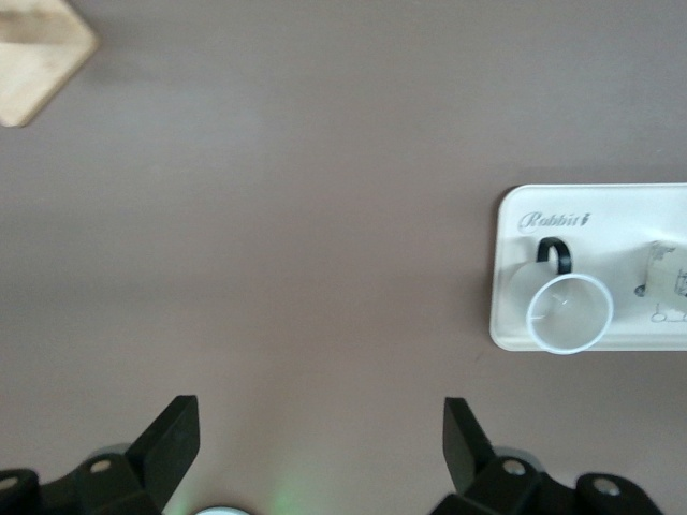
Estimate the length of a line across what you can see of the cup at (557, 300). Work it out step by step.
Real size ≈ 11.8 cm
Edge pixels: (523, 266), (597, 341)
Size in the image = √((597 − 523)² + (341 − 266)²) = 105 px
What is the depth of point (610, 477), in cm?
9.7
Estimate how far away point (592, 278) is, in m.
0.46
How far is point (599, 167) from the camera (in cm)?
50.8
